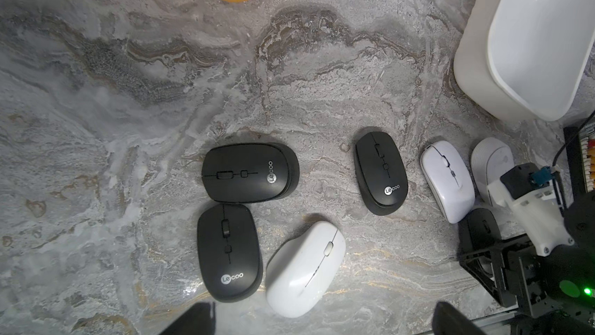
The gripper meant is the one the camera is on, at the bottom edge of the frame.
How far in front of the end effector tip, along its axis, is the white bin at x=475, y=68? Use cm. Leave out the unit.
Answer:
25.6
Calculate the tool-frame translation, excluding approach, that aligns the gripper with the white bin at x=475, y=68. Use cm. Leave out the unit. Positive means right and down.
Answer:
[18.7, -7.8]
